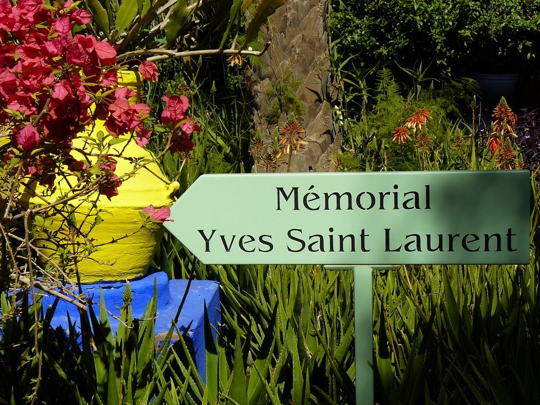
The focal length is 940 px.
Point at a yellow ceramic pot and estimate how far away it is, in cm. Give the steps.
Pixel: (119, 213)
Edges: (110, 279), (133, 73)
Span in the image = sqrt((133 - 110)**2 + (279 - 73)**2) = 207 px
Real span ~ 70.7 cm
Distance from the camera = focal length * real span / span in the image = 940 * 70.7 / 207 = 321.1 cm
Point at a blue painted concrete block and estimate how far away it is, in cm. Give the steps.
Pixel: (164, 307)
Edges: (44, 297), (219, 314)
Span in the image = sqrt((219 - 44)**2 + (314 - 297)**2) = 176 px
Real span ~ 62.1 cm
Distance from the camera = focal length * real span / span in the image = 940 * 62.1 / 176 = 331.7 cm
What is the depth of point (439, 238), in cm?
249.0
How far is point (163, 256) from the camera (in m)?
3.867
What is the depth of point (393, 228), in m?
2.496
